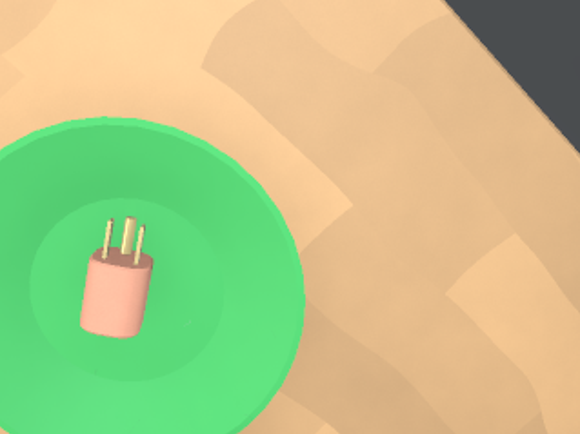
| the plug at pixel (117,286) observed depth | 20.6 cm |
| camera range to the plate at pixel (193,313) | 24.3 cm |
| point (110,177) range from camera | 22.3 cm |
| 3D distance between the plug at pixel (117,286) and the plate at pixel (193,313) | 4.7 cm |
| spatial distance point (522,98) to point (110,177) | 17.9 cm |
| point (130,169) depth from viewpoint | 22.1 cm |
